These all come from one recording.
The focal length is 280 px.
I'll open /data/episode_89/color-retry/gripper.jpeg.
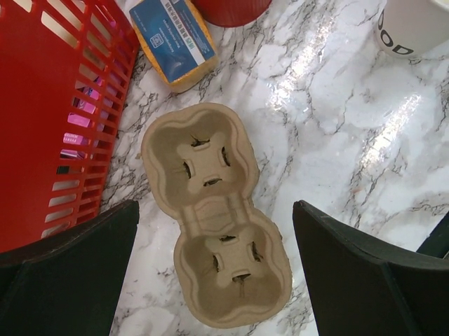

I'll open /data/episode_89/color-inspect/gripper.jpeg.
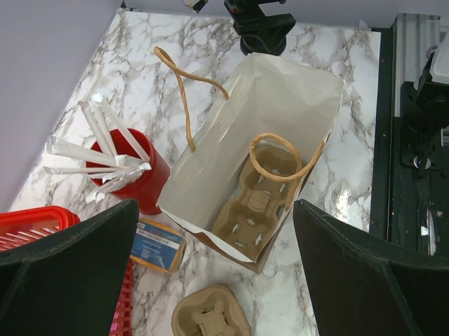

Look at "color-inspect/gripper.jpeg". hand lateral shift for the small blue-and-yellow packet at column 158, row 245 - Left by 11.3 cm.
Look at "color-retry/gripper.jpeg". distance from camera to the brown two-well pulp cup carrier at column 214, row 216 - 26.1 cm.
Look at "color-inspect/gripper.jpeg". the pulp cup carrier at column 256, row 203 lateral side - Right.
